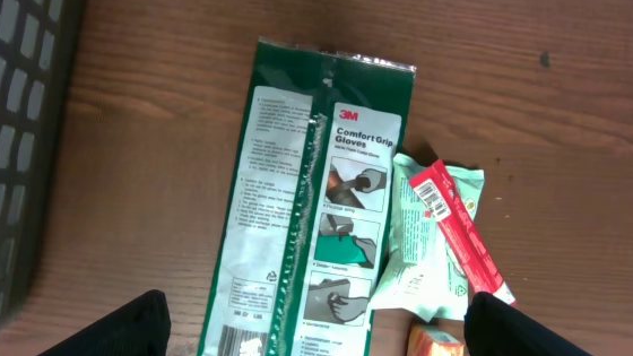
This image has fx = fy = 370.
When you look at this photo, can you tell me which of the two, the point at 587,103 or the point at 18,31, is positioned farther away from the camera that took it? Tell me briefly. The more distant is the point at 587,103.
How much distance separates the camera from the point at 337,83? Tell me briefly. 317 mm from the camera.
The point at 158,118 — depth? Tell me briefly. It's roughly 308 mm from the lens.
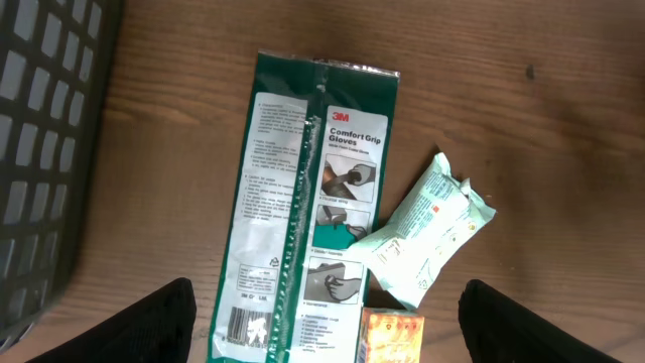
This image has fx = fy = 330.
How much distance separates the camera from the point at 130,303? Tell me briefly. 285 mm from the camera.
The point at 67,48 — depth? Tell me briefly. It's roughly 237 mm from the lens.
